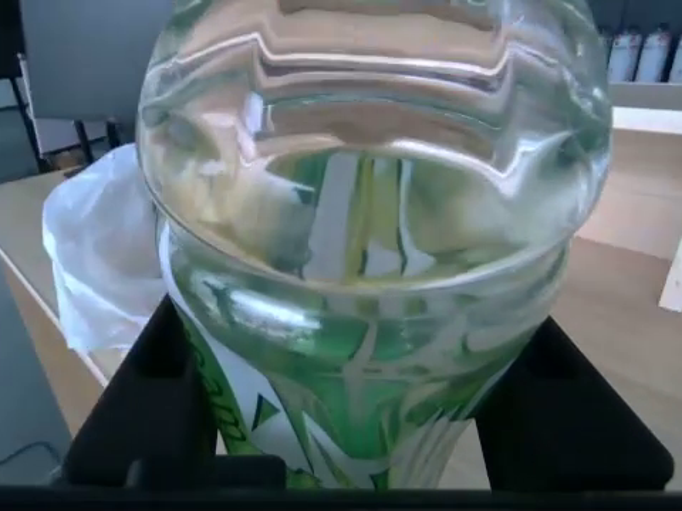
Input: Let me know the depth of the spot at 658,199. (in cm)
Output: about 49.8 cm
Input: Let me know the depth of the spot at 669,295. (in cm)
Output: about 43.8 cm
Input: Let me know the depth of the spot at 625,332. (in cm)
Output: about 41.5 cm
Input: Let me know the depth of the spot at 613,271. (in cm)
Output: about 50.6 cm
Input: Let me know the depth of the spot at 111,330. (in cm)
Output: about 37.6 cm
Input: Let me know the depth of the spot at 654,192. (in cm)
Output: about 49.7 cm
